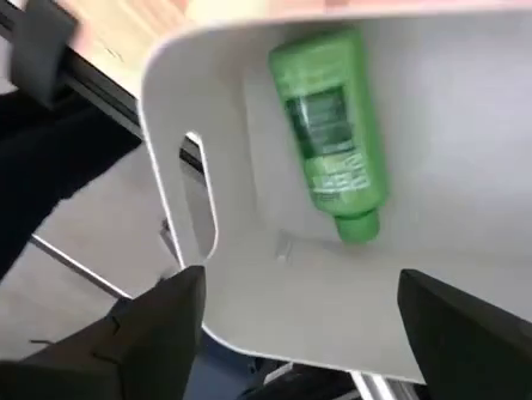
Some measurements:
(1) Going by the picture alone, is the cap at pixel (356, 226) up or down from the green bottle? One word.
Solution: Down.
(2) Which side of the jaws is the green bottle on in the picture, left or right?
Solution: Right.
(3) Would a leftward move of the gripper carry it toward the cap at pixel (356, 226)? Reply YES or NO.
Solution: NO.
